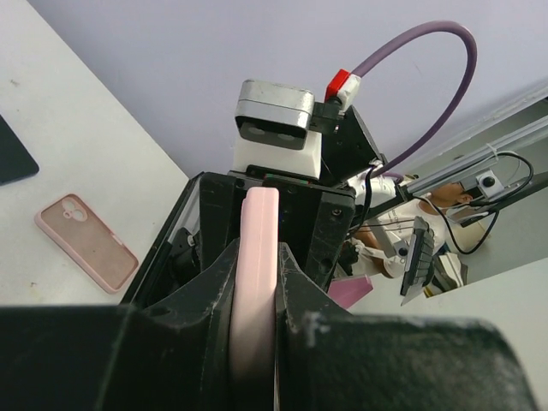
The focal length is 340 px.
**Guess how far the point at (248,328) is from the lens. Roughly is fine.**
3 in

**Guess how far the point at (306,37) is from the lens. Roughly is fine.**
27 in

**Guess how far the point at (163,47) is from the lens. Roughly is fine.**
27 in

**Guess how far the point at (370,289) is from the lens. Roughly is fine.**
38 in

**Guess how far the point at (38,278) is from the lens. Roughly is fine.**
16 in

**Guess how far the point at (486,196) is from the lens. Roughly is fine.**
29 in

